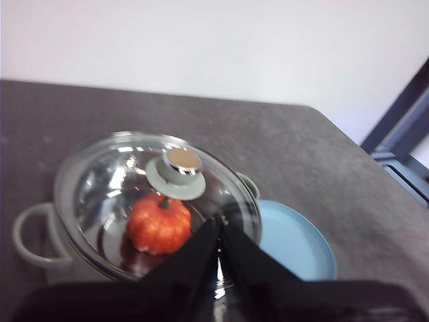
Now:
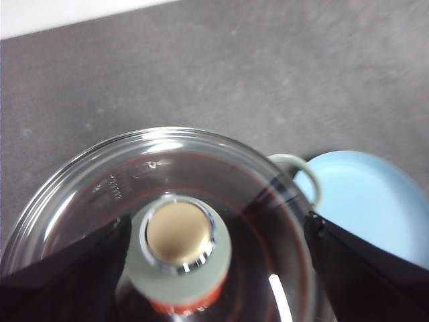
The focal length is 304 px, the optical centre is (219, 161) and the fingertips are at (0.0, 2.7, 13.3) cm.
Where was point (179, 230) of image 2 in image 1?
[182, 158]
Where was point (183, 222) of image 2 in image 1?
[185, 156]
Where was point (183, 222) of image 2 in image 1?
[185, 156]
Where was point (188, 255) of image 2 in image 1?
[185, 167]
